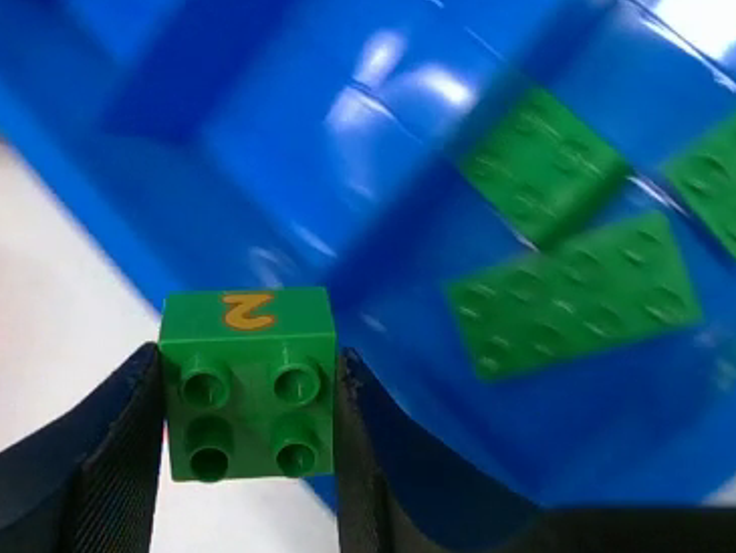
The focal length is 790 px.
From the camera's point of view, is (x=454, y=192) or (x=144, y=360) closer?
(x=144, y=360)

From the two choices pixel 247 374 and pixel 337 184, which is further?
pixel 337 184

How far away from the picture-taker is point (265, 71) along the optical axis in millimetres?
267

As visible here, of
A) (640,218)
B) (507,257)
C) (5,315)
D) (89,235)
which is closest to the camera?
(89,235)

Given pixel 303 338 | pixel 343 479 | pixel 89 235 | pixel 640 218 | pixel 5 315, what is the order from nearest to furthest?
pixel 343 479
pixel 303 338
pixel 89 235
pixel 640 218
pixel 5 315

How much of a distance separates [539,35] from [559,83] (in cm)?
2.8

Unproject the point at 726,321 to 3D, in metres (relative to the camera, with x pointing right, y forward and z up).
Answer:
(0.096, 0.224, -0.012)

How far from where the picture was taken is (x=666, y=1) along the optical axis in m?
0.225

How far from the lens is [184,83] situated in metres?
0.246

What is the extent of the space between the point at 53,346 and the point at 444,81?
0.617 feet

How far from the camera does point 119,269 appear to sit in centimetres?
19.6

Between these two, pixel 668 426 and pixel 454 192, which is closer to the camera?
pixel 668 426

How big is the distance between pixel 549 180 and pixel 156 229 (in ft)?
0.355

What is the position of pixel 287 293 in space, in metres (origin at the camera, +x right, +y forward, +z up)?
(-0.016, 0.152, -0.003)

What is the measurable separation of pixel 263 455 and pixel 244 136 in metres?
0.155

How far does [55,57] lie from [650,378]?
20.6 centimetres

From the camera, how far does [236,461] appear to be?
142 millimetres

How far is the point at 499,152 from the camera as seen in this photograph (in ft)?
0.756

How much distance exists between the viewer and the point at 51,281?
0.312 meters

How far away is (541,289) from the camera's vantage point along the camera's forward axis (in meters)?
0.231

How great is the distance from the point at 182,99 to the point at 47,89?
0.044 m

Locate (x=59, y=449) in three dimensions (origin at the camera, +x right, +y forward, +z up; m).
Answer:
(-0.037, 0.092, -0.021)

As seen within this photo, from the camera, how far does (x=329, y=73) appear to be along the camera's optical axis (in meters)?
0.261
